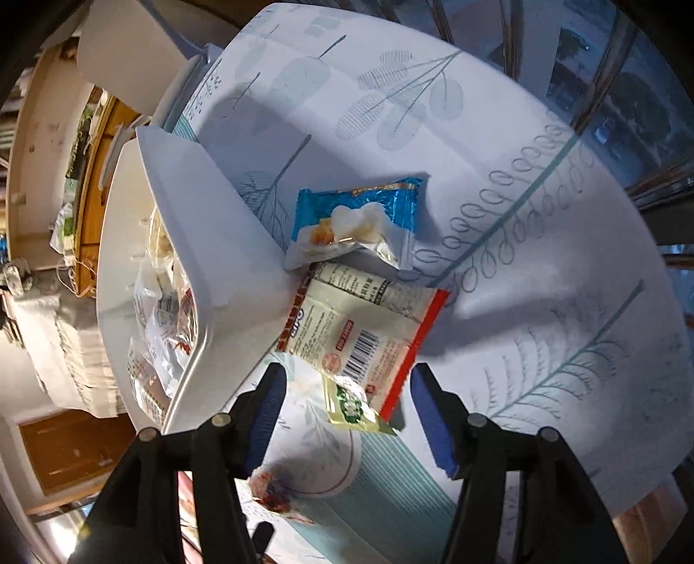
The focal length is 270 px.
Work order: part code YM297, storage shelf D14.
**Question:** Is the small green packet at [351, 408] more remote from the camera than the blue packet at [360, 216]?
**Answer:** Yes

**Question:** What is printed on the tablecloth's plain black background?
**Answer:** The background is whitish, with leaf designs.

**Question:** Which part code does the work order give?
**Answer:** The work order gives part code YM297.

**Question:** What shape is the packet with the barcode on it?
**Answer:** It is roughly rectangular.

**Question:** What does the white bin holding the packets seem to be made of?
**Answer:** Smooth plastic

